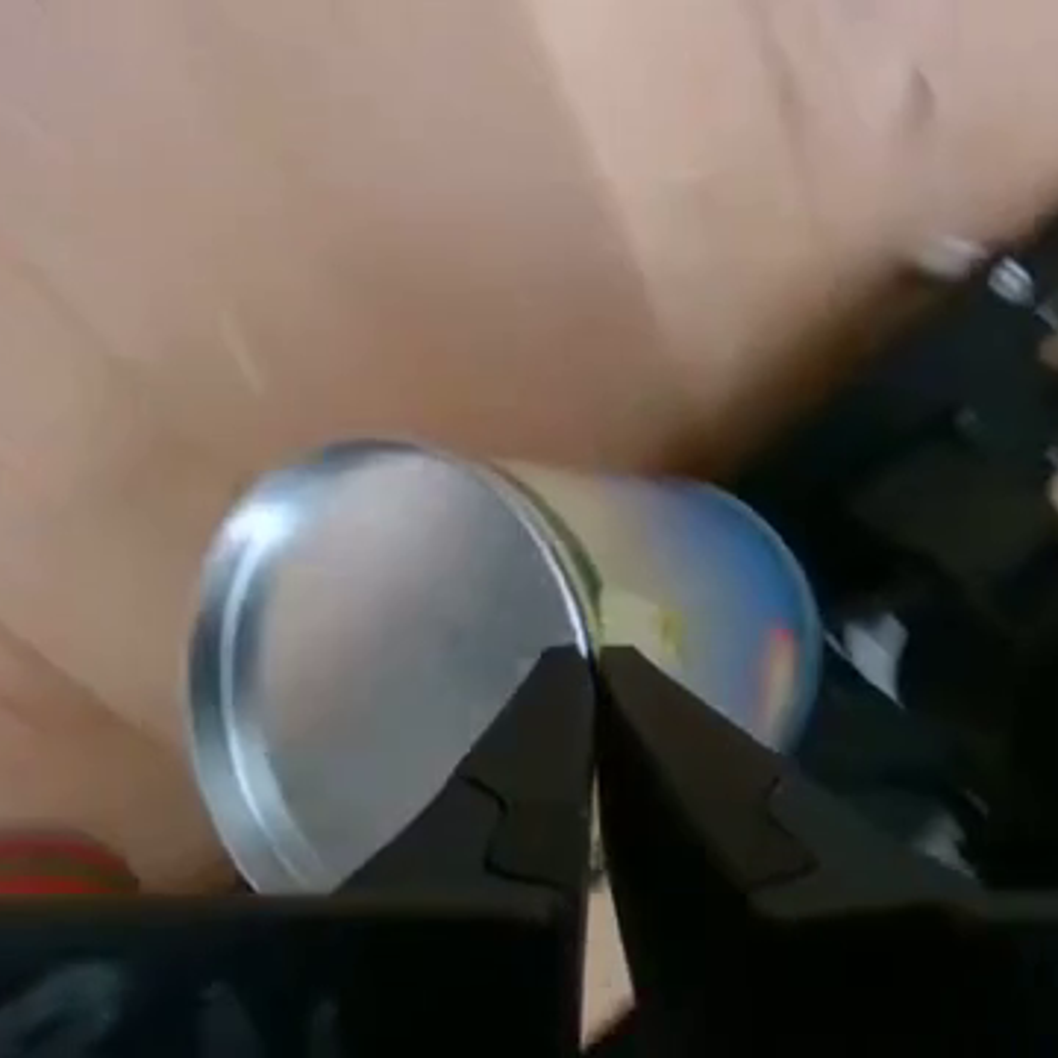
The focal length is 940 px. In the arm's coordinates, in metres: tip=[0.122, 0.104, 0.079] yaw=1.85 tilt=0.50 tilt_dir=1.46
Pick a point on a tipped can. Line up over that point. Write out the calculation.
Tipped can: pixel (433, 692)
Where the gripper would land: (522, 594)
Error right in the picture: about -0.012 m
Error up in the picture: about -0.013 m
Picture right, in the arm's axes = (cos(yaw), sin(yaw)) = (cos(1.85), sin(1.85)) = (-0.276, 0.961)
Picture up, in the arm's axes = (-sin(yaw), cos(yaw)) = (-0.961, -0.276)
Move = error right * picture right + error up * picture up = -0.012 * (-0.276, 0.961) + (-0.013) * (-0.961, -0.276) = (0.016, -0.008) m
New position = tip + move = (0.122, 0.104) + (0.016, -0.008) = (0.138, 0.096) m
Distance to move = sqrt(0.016^2 + (-0.008)^2) = 0.018 m
Lined up to begin with (within 0.02 m)? 0.018 < 0.02, so yes
